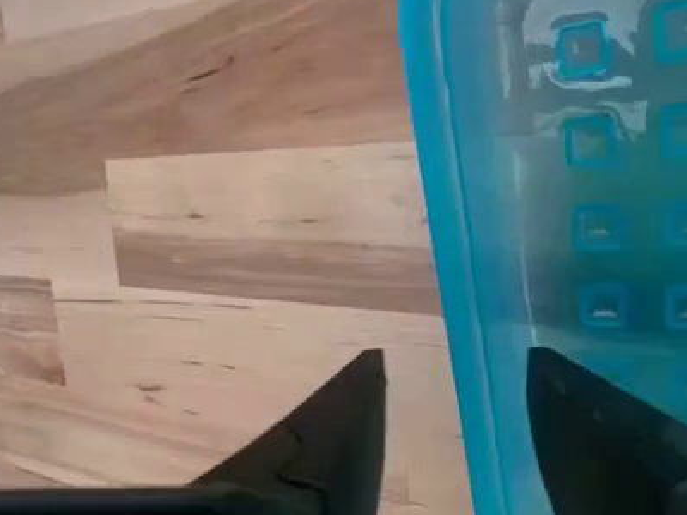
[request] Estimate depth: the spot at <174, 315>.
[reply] It's 19.4 cm away.
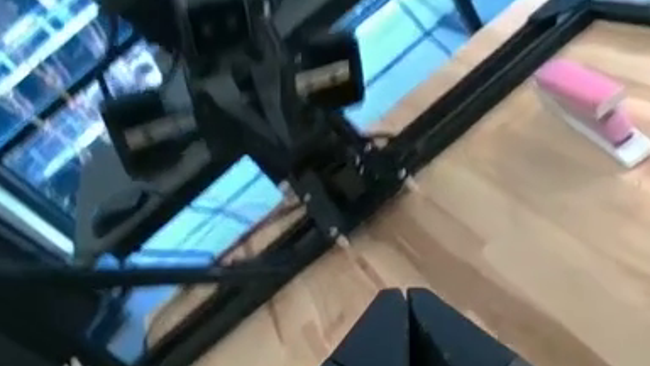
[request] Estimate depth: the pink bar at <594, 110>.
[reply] It's 45.7 cm away.
